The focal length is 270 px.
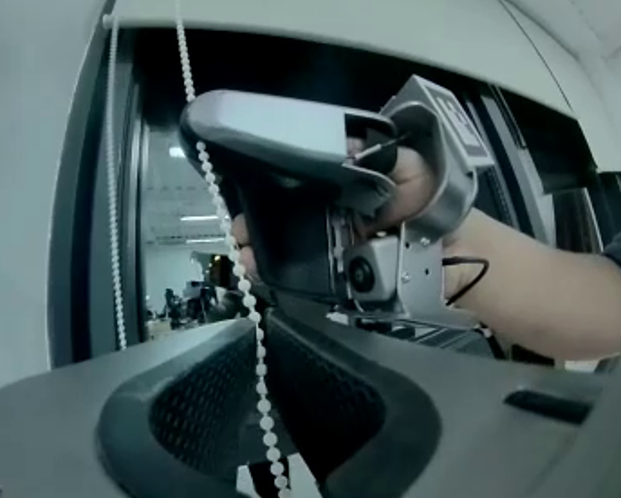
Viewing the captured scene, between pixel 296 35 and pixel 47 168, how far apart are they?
0.396 metres

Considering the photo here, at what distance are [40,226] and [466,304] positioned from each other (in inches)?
14.64

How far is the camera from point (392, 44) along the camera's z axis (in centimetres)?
41.9

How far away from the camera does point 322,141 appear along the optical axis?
0.116 metres

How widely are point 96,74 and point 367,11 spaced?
0.517 meters

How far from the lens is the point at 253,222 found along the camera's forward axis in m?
0.145

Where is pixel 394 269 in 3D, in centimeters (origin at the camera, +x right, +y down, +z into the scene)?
(4.1, 1.1, 13.5)

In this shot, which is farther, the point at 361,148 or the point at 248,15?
the point at 248,15

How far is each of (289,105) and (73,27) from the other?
356 millimetres

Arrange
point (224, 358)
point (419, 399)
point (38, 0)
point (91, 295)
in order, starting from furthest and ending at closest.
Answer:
point (91, 295) > point (38, 0) > point (224, 358) > point (419, 399)

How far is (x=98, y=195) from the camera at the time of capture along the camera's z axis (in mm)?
269

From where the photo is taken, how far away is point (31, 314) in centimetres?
17.5

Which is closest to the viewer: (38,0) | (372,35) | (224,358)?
(224,358)

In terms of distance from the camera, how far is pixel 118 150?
0.935ft

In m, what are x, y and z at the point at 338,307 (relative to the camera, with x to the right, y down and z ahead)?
(0.016, 0.033, 0.159)

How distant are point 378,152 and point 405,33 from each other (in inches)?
20.81

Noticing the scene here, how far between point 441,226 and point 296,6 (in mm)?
462

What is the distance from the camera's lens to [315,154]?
4.54 inches

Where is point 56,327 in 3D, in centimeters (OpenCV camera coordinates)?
(-25.0, 9.7, 21.1)

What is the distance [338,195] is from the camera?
146 millimetres

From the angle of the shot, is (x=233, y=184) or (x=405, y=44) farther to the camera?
(x=405, y=44)

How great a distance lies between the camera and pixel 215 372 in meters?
0.080
